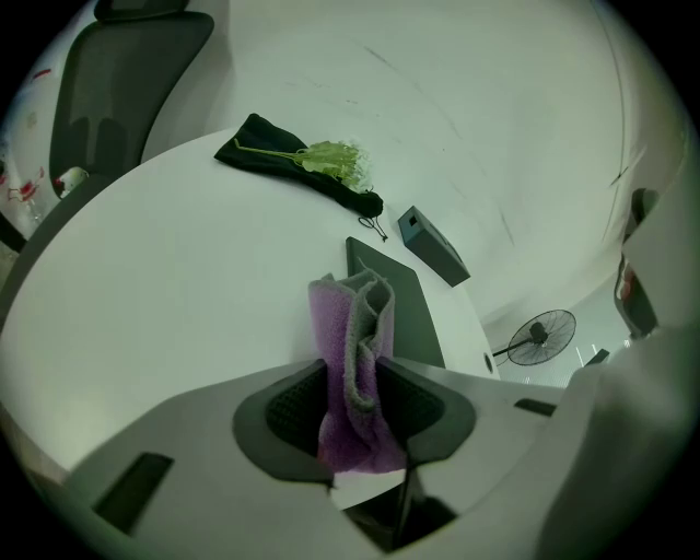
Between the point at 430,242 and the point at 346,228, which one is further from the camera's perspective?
the point at 430,242

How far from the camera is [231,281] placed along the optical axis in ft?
0.376

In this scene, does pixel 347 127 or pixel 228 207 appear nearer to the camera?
pixel 228 207

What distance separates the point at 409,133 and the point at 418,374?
52.7 centimetres

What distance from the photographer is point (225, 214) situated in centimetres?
14.0

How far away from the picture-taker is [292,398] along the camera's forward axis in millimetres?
68

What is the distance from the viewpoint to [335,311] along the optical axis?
11.0cm

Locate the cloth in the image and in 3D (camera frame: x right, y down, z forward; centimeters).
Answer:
[356,360], at (0.4, 5.1, 9.8)

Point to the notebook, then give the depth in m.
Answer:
(413, 311), 0.227 m

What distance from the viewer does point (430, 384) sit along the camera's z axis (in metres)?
0.067

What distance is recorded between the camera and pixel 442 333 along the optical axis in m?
0.279

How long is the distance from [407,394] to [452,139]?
0.593m

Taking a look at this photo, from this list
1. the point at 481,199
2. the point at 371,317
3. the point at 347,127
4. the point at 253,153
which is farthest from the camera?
the point at 481,199

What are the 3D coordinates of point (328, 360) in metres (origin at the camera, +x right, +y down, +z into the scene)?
(-0.014, 0.053, 0.102)

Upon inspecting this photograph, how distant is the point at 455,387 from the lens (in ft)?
0.200

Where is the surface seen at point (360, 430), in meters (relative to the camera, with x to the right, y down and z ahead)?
(0.007, 0.093, 0.080)

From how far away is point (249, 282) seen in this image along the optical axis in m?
0.124

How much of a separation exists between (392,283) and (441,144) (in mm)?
458

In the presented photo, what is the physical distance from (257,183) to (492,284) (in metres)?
1.383
